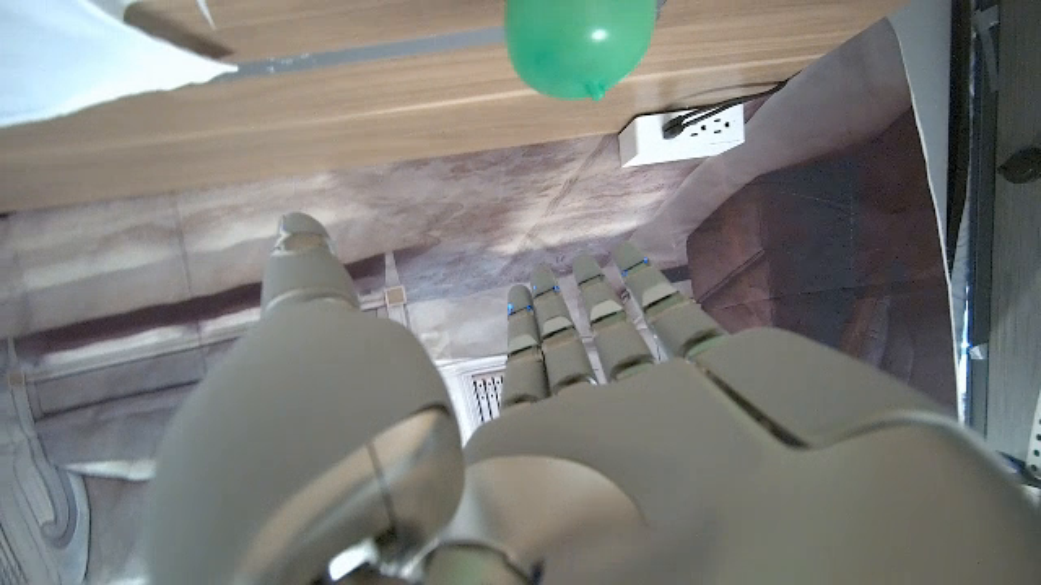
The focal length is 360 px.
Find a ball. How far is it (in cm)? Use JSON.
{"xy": [581, 39], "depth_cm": 15.6}
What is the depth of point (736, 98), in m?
0.403
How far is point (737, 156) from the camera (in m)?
0.537
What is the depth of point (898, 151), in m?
0.512
